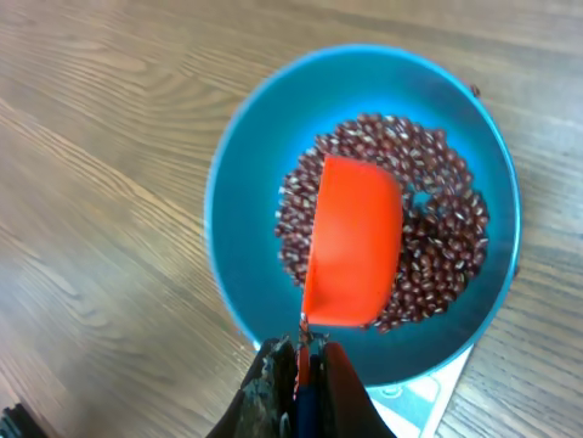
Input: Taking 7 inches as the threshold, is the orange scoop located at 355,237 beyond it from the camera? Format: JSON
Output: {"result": false}
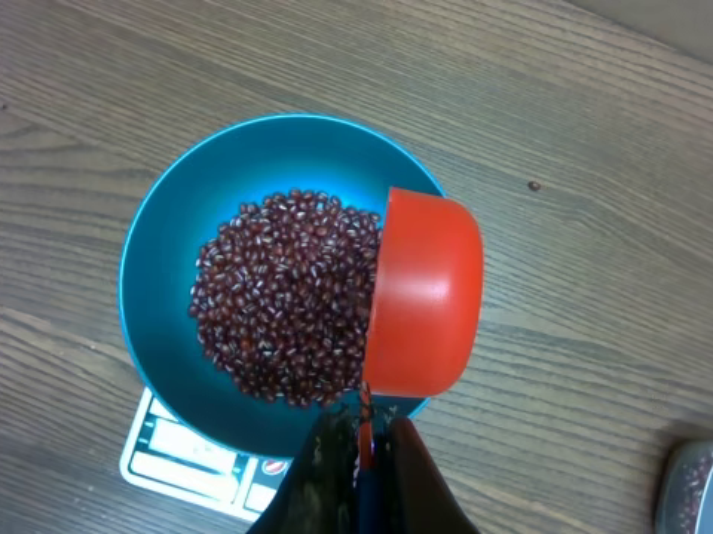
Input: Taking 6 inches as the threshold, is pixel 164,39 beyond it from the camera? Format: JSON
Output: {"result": true}
